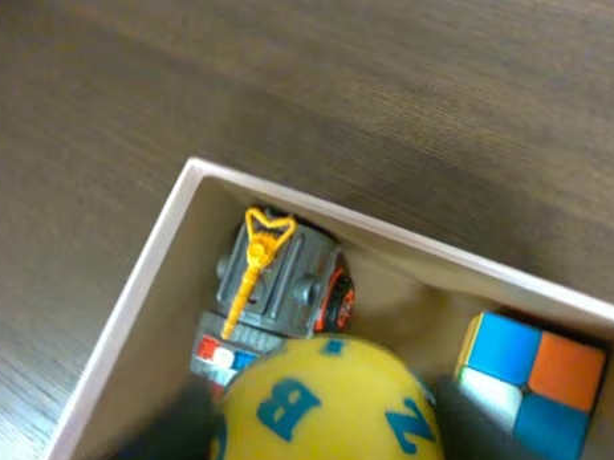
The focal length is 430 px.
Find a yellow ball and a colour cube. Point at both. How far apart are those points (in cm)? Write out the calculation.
Yellow ball: pixel (328, 415), depth ≈ 7.3 cm
Colour cube: pixel (529, 371), depth ≈ 17.7 cm
Gap in the image plane ≈ 8.8 cm
Depth gap = 17.7 - 7.3 = 10.4 cm
Straight-line distance = sqrt(gap in the image plane^2 + depth gap^2) = sqrt(8.8^2 + 10.4^2) = 13.6 cm
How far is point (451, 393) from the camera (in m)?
0.081
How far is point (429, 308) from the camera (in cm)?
24.3
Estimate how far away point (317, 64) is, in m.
0.302
